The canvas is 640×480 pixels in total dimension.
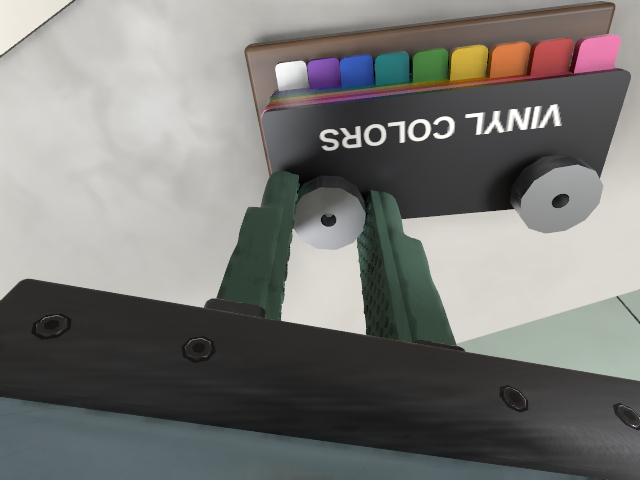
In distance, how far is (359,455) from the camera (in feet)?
0.165

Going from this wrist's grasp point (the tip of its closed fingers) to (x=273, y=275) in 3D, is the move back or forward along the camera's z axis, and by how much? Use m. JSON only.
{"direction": "back", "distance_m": 0.056}

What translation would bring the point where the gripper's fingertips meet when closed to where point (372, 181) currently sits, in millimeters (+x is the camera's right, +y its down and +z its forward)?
(16, -8, -4)

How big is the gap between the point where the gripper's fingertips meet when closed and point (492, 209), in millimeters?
64

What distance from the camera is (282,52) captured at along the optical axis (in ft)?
0.496

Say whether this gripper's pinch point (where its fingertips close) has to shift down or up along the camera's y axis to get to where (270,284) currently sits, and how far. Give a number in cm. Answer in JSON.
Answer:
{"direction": "down", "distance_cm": 2.4}

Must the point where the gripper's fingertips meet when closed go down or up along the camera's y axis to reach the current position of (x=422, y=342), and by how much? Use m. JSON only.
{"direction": "down", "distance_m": 0.036}

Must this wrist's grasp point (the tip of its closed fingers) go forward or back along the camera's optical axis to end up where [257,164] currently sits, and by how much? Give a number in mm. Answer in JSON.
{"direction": "forward", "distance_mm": 39}

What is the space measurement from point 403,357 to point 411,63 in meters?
0.125

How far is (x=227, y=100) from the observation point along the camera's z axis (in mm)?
174

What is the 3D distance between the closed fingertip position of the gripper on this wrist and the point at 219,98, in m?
0.071

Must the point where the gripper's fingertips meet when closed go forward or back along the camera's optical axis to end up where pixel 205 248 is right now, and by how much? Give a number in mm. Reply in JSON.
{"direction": "forward", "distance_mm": 68}

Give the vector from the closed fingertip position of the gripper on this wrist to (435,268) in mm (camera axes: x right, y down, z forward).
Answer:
(62, 30, 73)

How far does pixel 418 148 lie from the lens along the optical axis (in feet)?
0.462

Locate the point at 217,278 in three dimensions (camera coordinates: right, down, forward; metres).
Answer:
(-0.060, 0.023, 0.233)

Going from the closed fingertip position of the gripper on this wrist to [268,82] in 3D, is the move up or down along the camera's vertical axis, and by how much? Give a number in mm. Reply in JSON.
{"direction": "up", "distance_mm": 49}

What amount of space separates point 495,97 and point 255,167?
109mm

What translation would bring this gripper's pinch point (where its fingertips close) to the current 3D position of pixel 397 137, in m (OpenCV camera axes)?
(0.024, -0.022, -0.014)

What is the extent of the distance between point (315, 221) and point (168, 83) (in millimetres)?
92

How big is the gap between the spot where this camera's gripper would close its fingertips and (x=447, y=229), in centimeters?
8.6
